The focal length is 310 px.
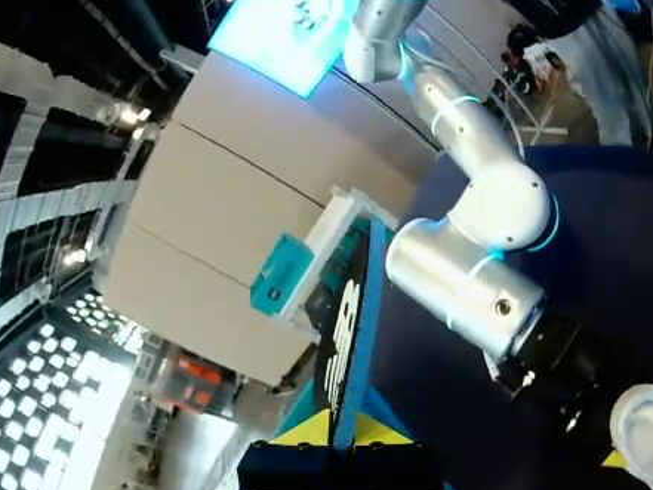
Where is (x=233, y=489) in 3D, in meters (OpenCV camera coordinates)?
(-1.037, 2.499, 2.436)

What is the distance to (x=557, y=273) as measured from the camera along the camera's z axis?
39.0 centimetres

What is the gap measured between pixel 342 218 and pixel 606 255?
1.273 metres

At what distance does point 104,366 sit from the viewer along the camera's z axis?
6.066m

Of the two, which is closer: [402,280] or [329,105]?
[402,280]

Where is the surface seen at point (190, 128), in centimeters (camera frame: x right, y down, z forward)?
(-85.0, -75.9, 174.8)

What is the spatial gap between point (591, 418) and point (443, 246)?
24.9cm

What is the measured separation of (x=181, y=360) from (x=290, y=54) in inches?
138.42

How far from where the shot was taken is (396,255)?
36.8 centimetres

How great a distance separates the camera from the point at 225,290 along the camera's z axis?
7.175 ft

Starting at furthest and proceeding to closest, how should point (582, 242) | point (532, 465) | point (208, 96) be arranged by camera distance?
point (208, 96)
point (582, 242)
point (532, 465)

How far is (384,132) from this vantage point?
195.6 cm

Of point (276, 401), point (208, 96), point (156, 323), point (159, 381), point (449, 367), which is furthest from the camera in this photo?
point (159, 381)

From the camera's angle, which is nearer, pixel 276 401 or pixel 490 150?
pixel 490 150

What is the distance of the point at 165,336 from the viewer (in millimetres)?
2240

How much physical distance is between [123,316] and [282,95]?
201.9cm

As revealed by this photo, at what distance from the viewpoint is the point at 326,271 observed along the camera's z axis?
1775mm

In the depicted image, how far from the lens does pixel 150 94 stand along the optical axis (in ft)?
20.112

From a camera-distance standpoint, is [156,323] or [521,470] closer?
[521,470]

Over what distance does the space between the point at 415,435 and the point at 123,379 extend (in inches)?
328.52

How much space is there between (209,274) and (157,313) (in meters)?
0.576

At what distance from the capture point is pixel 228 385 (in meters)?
3.627

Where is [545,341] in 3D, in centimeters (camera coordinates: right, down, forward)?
(21.1, 8.5, 23.7)
